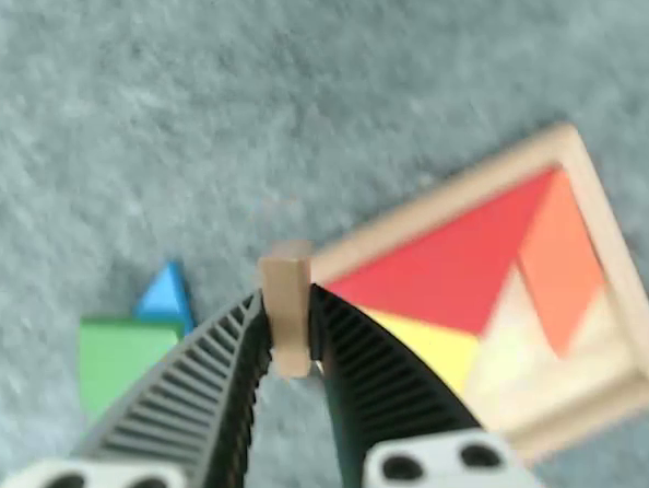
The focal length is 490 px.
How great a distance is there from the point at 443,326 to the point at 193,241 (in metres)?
0.10

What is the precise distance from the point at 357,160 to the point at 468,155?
40 millimetres

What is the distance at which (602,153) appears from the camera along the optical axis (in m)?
0.18

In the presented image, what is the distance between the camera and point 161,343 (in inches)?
6.84

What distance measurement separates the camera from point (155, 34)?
16.7 centimetres

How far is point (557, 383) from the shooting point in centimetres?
20.3

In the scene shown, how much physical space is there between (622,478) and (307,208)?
18.4 cm

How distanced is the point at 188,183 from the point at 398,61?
86 millimetres

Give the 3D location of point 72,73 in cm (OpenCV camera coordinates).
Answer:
(-8.6, -5.8, 16.9)

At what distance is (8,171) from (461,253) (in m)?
0.17

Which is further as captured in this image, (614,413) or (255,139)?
(614,413)

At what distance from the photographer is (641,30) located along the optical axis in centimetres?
17.1

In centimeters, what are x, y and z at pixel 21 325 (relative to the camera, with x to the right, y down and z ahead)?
(-11.7, 3.1, 19.1)

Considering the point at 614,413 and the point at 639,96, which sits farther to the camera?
the point at 614,413

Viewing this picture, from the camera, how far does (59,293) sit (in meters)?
0.19

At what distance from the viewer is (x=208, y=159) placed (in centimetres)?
17.7

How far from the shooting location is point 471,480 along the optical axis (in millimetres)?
70

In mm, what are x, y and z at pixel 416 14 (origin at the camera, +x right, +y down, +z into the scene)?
(31, -78, 167)

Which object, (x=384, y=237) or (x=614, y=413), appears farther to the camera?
(x=614, y=413)

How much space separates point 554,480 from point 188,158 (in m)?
0.20

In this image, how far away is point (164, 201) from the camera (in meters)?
0.18
